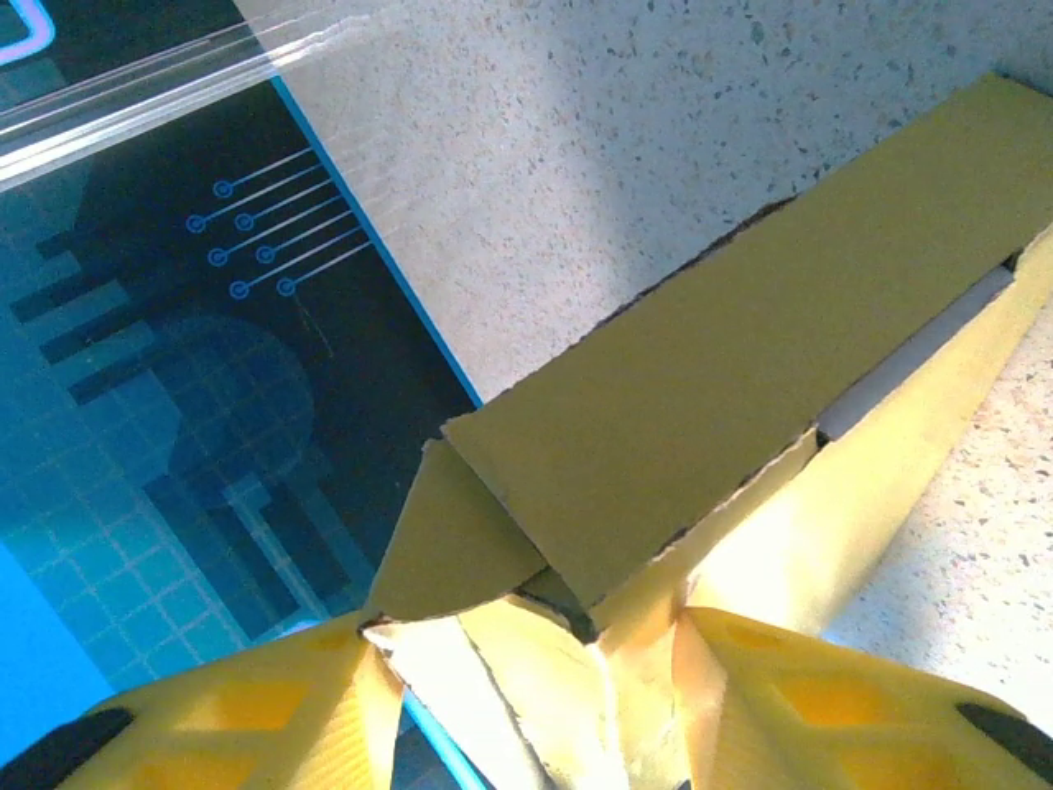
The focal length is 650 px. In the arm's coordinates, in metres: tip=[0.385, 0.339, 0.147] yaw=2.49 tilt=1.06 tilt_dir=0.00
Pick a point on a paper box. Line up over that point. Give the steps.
Paper box: at (729, 451)
Going straight down, the gripper lands at: (538, 640)
Offset right in the image ~ 0.000 m
Offset up in the image ~ 0.024 m
Image right, in the arm's axes = (cos(yaw), sin(yaw)) = (cos(2.49), sin(2.49)) = (-0.795, 0.606)
Image up, in the arm's axes = (-sin(yaw), cos(yaw)) = (-0.606, -0.795)
Move = offset right * image right + offset up * image up = 0.000 * (-0.795, 0.606) + 0.024 * (-0.606, -0.795) = (-0.015, -0.019) m
New position = tip + move = (0.385, 0.339) + (-0.015, -0.019) = (0.370, 0.320) m
Length of the move = sqrt((-0.015)**2 + (-0.019)**2) = 0.024 m
Lined up already (within 0.02 m)? 0.024 >= 0.02, so no
